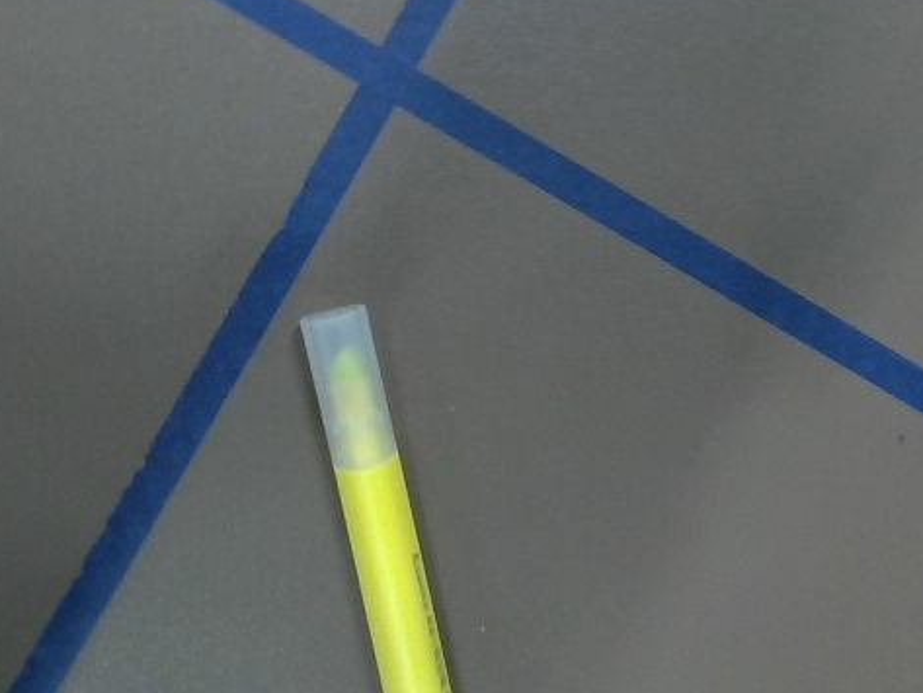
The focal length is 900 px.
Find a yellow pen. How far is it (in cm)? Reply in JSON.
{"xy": [379, 537], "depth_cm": 20.7}
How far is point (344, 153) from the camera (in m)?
0.215
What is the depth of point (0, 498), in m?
0.209
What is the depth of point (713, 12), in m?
0.223
